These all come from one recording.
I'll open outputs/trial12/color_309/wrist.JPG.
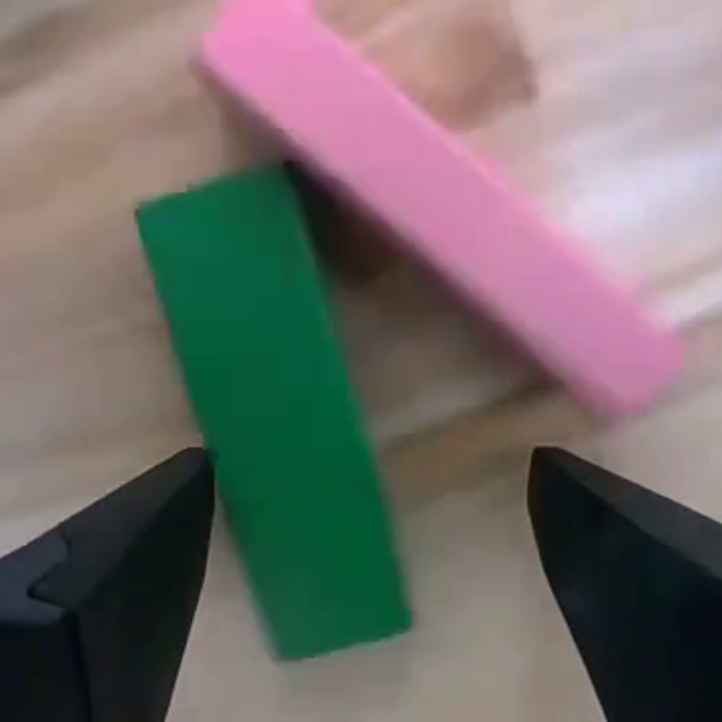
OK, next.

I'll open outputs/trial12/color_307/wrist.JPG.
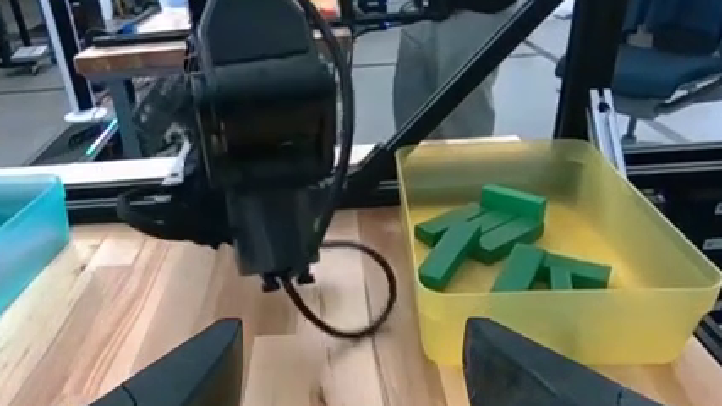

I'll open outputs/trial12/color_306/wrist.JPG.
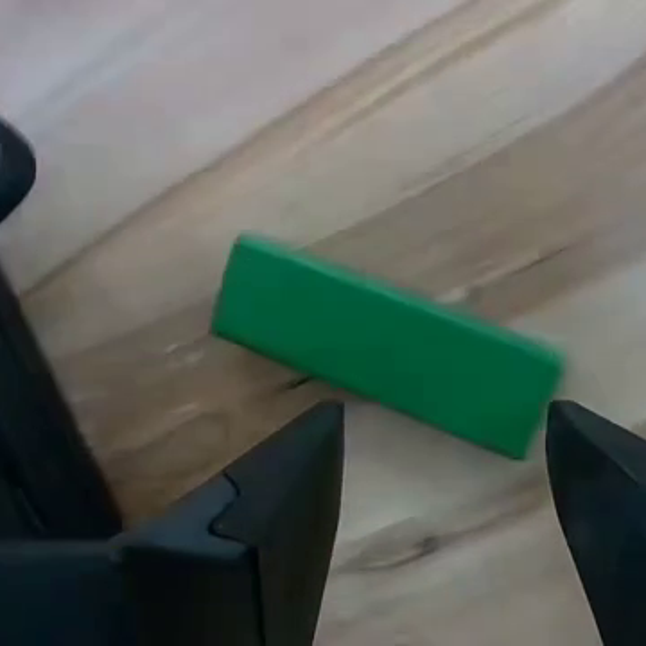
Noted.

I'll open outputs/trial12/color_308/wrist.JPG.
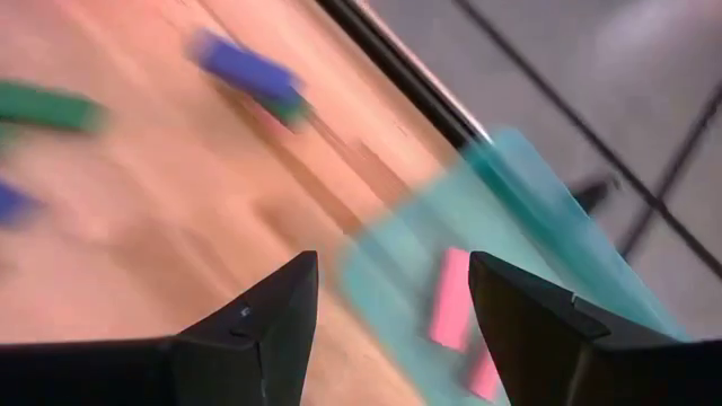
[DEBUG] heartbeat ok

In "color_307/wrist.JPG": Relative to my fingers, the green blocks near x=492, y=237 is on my right.
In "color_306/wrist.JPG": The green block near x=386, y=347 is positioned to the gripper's left.
